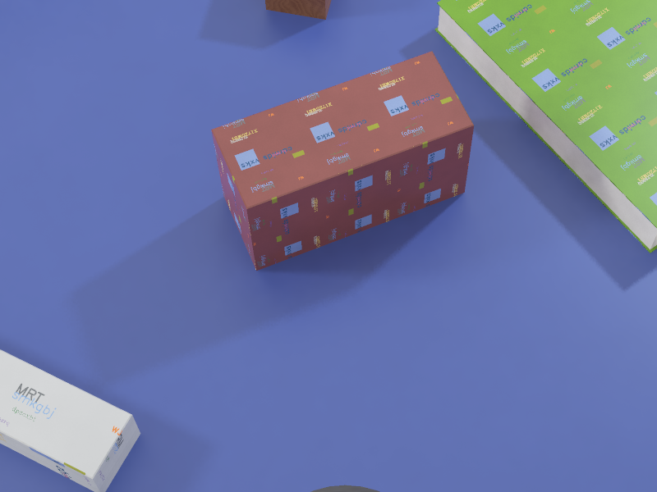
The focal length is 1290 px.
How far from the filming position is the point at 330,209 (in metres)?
0.884

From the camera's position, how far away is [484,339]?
35.04 inches

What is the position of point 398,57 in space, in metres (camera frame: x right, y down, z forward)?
(0.054, -0.146, 1.003)

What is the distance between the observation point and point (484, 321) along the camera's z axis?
89.6cm

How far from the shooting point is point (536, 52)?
96.1 cm

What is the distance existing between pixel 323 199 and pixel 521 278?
0.155 metres

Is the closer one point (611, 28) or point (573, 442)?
point (573, 442)

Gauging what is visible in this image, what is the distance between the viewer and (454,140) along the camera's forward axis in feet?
2.861

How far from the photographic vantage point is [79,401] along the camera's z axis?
0.835m

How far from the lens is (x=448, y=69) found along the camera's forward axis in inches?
39.23

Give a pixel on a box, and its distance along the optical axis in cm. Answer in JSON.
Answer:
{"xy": [344, 159], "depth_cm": 85.4}

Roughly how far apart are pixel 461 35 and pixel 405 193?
15.3 centimetres

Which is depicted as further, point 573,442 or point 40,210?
point 40,210

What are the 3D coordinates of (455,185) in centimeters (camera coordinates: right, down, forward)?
(9.1, -4.3, 92.9)

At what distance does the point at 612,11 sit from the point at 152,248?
38.8cm

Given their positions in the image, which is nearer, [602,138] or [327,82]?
[602,138]

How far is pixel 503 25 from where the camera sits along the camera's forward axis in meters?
0.973

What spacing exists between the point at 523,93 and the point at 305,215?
0.649 feet
